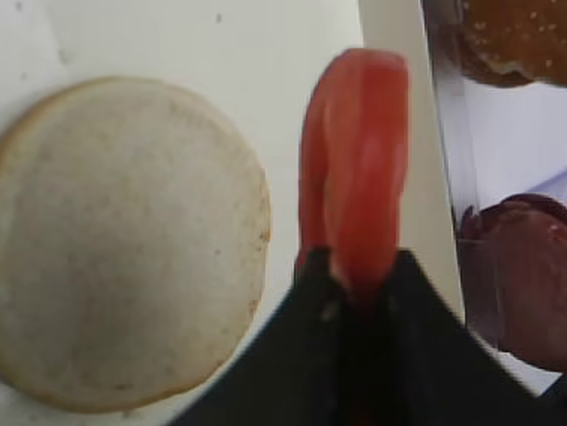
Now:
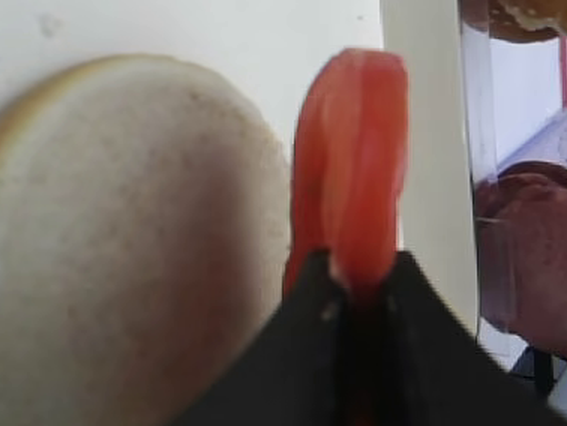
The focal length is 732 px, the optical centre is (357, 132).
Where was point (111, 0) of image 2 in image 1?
[119, 40]
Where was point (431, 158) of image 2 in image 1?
[413, 184]
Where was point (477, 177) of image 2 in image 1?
[456, 202]
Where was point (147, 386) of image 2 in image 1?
[129, 326]
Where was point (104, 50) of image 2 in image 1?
[112, 75]
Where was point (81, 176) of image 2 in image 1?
[81, 158]
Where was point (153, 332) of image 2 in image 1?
[135, 284]
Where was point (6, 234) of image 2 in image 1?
[22, 193]
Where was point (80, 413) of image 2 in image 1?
[72, 334]
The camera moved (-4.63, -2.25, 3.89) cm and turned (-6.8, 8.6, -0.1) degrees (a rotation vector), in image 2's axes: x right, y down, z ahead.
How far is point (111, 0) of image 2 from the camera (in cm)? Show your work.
Same point in image 1: (119, 40)
Lens distortion: small
Corrected for the turn = (119, 40) rotated by (6.8, -8.6, 0.1) degrees = (-17, -60)
Parallax in x = -17 − 111 = -128 px
Pixels from centre = -17 − 357 = -374 px
Depth = (focal length × move right − pixels from centre × move ahead) ÷ parallax = (732 × (-4.63) − (-374) × 3.89) ÷ (-128) = (-3389.16 − (-1454.86)) ÷ (-128) = -1934.3 ÷ (-128) = 15.1 cm
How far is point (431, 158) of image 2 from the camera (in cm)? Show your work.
Same point in image 1: (413, 184)
Lens distortion: small
Corrected for the turn = (413, 184) rotated by (6.8, -8.6, 0.1) degrees = (303, 97)
Parallax in x = 303 − 431 = -128 px
Pixels from centre = 303 − 357 = -54 px
Depth = (focal length × move right − pixels from centre × move ahead) ÷ parallax = (732 × (-4.63) − (-54) × 3.89) ÷ (-128) = (-3389.16 − (-210.06)) ÷ (-128) = -3179.1 ÷ (-128) = 24.8 cm
